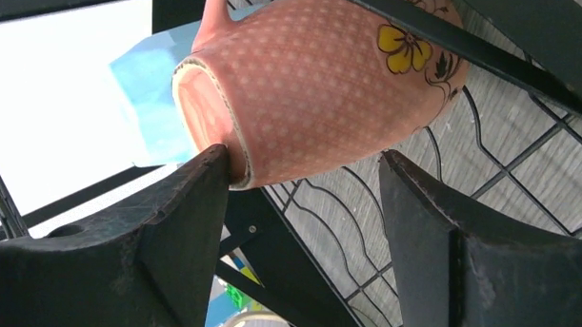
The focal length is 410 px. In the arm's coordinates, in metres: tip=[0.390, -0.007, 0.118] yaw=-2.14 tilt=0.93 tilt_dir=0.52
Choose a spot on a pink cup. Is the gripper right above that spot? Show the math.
Pink cup: pixel (310, 84)
Going straight down, the gripper lands at: (444, 90)
Error right in the picture ≈ 0.011 m, after correcting for the viewing angle (in raw pixels, the point is left of the landing spot)
Error up in the picture ≈ 0.035 m
Picture right, in the arm's axes = (cos(yaw), sin(yaw)) = (cos(-2.14), sin(-2.14)) = (-0.539, -0.842)
Picture up, in the arm's axes = (-sin(yaw), cos(yaw)) = (0.842, -0.539)
Move = error right × picture right + error up × picture up = 0.011 × (-0.539, -0.842) + 0.035 × (0.842, -0.539) = (0.024, -0.028) m
New position = tip + move = (0.390, -0.007) + (0.024, -0.028) = (0.414, -0.035) m
Distance to move = √(0.024² + (-0.028)²) = 0.037 m
Lined up (within 0.02 m)? 0.037 ≥ 0.02, so no
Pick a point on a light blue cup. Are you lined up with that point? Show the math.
Light blue cup: pixel (158, 139)
Going straight down, the gripper lands at: (444, 90)
Error right in the picture ≈ -0.092 m
Error up in the picture ≈ -0.027 m
Picture right, in the arm's axes = (cos(yaw), sin(yaw)) = (cos(-2.14), sin(-2.14)) = (-0.539, -0.842)
Picture up, in the arm's axes = (-sin(yaw), cos(yaw)) = (0.842, -0.539)
Move = error right × picture right + error up × picture up = -0.092 × (-0.539, -0.842) + (-0.027) × (0.842, -0.539) = (0.027, 0.092) m
New position = tip + move = (0.390, -0.007) + (0.027, 0.092) = (0.417, 0.085) m
Distance to move = √(0.027² + 0.092²) = 0.096 m
Lined up (within 0.02 m)? 0.096 ≥ 0.02, so no
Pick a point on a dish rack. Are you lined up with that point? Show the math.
Dish rack: pixel (490, 167)
Going straight down, the gripper lands at: (444, 90)
Error right in the picture ≈ 0.029 m
Error up in the picture ≈ -0.030 m
Picture right, in the arm's axes = (cos(yaw), sin(yaw)) = (cos(-2.14), sin(-2.14)) = (-0.539, -0.842)
Picture up, in the arm's axes = (-sin(yaw), cos(yaw)) = (0.842, -0.539)
Move = error right × picture right + error up × picture up = 0.029 × (-0.539, -0.842) + (-0.030) × (0.842, -0.539) = (-0.041, -0.008) m
New position = tip + move = (0.390, -0.007) + (-0.041, -0.008) = (0.349, -0.015) m
Distance to move = √((-0.041)² + (-0.008)²) = 0.042 m
Lined up (within 0.02 m)? 0.042 ≥ 0.02, so no
